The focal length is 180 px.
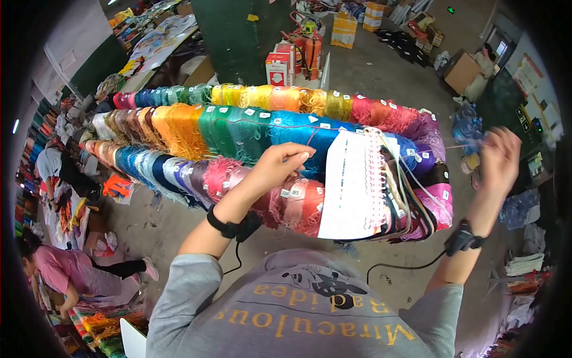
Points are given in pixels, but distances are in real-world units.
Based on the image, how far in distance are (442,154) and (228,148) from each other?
0.774 meters

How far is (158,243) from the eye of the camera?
51.07 inches

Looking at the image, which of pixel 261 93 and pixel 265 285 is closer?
pixel 265 285

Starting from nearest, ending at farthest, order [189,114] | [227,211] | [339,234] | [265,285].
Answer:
[265,285] < [227,211] < [339,234] < [189,114]

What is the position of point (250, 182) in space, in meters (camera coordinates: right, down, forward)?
(-0.062, 0.002, 0.299)

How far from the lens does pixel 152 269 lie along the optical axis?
1.193 metres

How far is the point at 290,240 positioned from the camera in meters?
1.433

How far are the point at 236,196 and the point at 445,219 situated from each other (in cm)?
59.2

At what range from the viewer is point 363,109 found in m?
0.614

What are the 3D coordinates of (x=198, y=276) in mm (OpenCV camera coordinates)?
(-157, 165, 261)

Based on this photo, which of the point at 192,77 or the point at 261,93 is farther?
the point at 192,77

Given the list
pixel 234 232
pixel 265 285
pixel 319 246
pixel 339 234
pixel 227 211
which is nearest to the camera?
pixel 265 285

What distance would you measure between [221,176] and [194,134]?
0.240 meters

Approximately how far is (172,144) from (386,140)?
31.45 inches

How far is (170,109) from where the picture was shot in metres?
0.541

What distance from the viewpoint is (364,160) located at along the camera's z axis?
0.475 m

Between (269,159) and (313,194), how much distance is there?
0.669 ft

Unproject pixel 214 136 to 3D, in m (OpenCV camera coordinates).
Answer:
(-0.253, -0.155, 0.578)

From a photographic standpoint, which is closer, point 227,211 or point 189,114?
point 227,211

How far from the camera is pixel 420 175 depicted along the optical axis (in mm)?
535

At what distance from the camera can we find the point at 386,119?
62.1 cm

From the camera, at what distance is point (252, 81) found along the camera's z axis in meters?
1.172

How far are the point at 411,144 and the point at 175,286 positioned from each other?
27.15 inches
